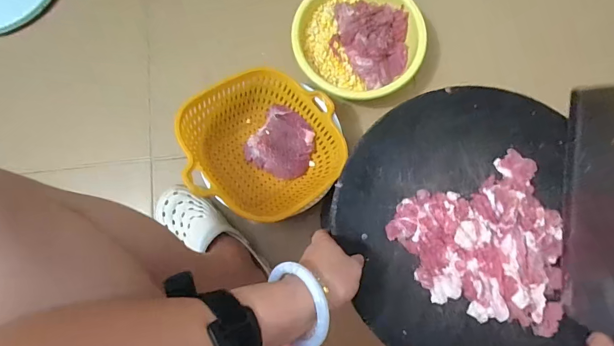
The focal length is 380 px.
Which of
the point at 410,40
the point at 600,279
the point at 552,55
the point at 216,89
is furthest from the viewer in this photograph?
the point at 552,55

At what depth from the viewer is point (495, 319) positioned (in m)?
0.384

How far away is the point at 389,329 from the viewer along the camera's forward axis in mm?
384

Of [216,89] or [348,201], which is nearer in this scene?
[348,201]

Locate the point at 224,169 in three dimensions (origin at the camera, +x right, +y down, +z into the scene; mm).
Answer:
(-133, -6, 614)

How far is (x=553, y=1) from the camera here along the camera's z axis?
3.023ft

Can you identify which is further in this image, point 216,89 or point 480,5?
point 480,5

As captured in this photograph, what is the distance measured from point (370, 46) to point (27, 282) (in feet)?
1.937

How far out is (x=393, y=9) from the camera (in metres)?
0.702

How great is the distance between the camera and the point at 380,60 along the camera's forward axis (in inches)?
26.63

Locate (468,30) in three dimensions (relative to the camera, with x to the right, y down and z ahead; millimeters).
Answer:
(437, -385, 1040)

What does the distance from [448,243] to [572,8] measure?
0.827 metres

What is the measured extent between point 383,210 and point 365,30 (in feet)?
1.261

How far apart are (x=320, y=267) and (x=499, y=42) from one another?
37.17 inches

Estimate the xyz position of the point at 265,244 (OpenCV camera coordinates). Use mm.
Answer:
(-72, 122, 661)

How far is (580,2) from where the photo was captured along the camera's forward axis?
881mm

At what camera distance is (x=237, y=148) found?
0.643 meters

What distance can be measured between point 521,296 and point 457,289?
0.060m

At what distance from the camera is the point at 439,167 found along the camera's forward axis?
1.359 ft

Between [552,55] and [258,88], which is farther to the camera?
[552,55]

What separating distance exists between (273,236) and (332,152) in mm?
175

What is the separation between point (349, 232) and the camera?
0.404 metres

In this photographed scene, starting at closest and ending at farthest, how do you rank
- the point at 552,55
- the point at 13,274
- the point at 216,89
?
the point at 13,274
the point at 216,89
the point at 552,55
